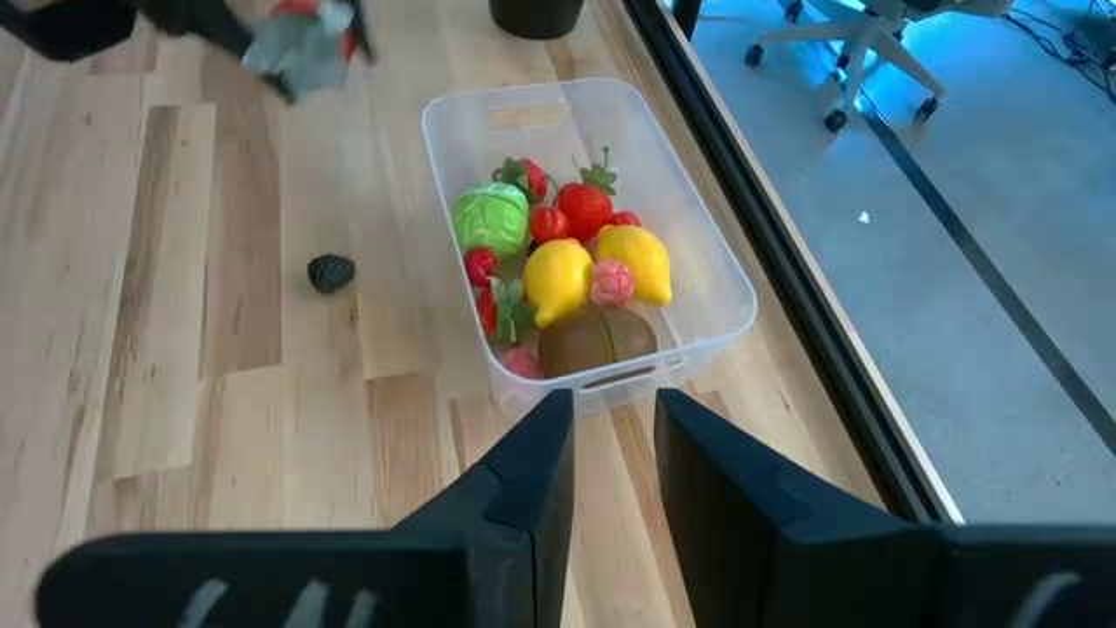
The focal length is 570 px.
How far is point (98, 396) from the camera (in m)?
0.30
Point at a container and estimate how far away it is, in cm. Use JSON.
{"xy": [551, 122], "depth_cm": 40.2}
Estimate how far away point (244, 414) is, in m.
0.30
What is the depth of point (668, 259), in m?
0.36
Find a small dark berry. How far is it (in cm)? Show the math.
Position in the image: (332, 271)
Edges: (311, 282), (351, 261)
Size in pixels = √((351 − 311)² + (282 − 261)²) = 45 px
Physical size ≈ 2.6 cm
Distance = focal length × physical size ÷ size in pixels = 570 × 2.6 ÷ 45 = 32.9 cm
